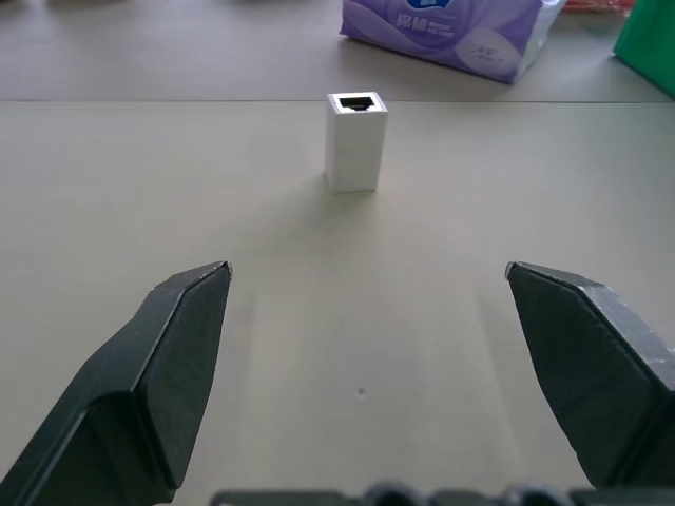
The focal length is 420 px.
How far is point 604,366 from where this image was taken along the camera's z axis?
68 millimetres

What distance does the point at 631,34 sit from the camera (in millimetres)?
286

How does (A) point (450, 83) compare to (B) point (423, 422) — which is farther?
(A) point (450, 83)

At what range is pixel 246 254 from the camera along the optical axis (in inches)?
5.99

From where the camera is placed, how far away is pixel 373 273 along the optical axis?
0.482 feet

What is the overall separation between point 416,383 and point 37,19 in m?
0.39

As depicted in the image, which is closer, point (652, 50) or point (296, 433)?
point (296, 433)

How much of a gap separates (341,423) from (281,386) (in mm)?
20

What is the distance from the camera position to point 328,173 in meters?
0.18

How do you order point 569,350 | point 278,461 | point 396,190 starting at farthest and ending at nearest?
1. point 396,190
2. point 278,461
3. point 569,350

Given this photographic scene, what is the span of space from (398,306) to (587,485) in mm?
68

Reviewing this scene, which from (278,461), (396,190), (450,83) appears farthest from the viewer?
(450,83)

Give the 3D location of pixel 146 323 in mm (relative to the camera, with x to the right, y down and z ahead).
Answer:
(-32, 12, 69)

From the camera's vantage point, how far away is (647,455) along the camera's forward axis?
0.06m

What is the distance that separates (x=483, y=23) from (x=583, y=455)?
250 mm

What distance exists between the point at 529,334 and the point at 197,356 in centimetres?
7.2

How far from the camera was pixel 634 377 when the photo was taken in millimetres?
62

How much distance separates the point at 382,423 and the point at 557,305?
2.17 inches

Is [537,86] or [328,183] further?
[537,86]

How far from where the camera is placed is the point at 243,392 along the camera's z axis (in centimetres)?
11.4

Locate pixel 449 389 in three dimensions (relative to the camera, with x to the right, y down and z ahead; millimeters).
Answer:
(32, 38, 117)

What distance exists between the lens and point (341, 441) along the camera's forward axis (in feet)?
0.35

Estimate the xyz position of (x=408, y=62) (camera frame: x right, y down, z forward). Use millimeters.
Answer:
(47, -127, 274)
